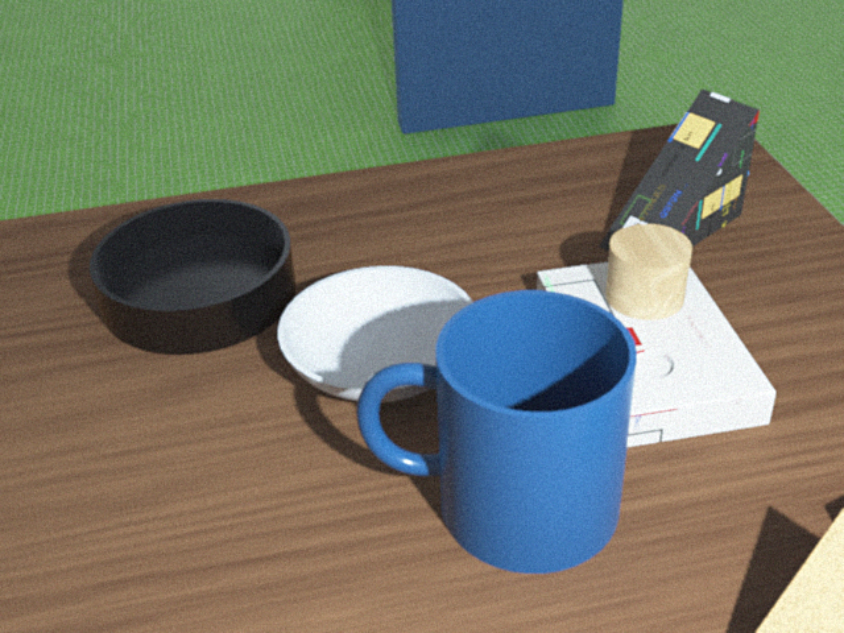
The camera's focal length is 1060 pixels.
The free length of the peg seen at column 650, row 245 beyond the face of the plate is 34mm.
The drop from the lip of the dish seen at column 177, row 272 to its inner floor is 24mm.
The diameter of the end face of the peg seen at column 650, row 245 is 43mm.
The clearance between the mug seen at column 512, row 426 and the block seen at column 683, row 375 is 10mm.
